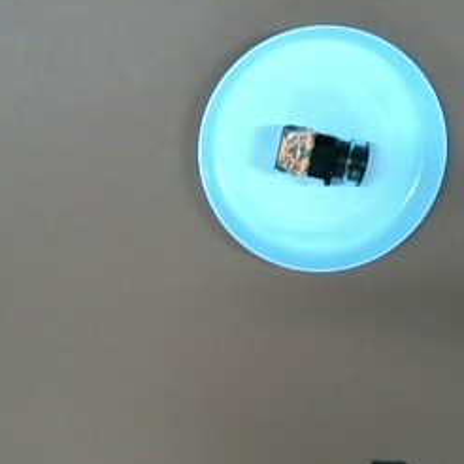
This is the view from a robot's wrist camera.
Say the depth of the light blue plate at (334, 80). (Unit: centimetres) about 55.2 centimetres
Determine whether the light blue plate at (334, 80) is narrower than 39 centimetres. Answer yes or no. yes
